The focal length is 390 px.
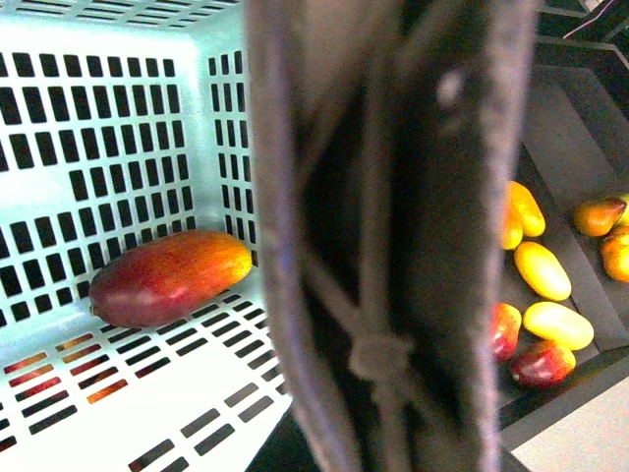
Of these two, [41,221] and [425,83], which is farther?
[41,221]

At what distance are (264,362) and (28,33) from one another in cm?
24.3

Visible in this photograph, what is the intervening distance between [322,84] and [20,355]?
0.288 meters

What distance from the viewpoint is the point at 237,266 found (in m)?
0.297

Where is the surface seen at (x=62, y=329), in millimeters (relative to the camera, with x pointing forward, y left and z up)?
(277, 179, -63)

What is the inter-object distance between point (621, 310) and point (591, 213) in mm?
185

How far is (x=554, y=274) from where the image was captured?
0.656 meters

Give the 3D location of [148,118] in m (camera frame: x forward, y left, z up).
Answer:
(0.285, 0.120, 0.090)

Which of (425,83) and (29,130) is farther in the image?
(29,130)

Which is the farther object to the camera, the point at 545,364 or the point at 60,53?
the point at 545,364

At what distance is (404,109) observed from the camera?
0.288 feet

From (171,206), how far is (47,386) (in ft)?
0.483

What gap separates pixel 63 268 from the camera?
10.81 inches

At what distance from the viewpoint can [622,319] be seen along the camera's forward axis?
0.699m

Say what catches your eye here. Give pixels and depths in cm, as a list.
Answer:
- slotted wall (59,118): 25.0 cm

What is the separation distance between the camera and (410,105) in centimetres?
8.8

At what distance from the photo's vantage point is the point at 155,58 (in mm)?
278

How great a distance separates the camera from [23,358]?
10.30 inches
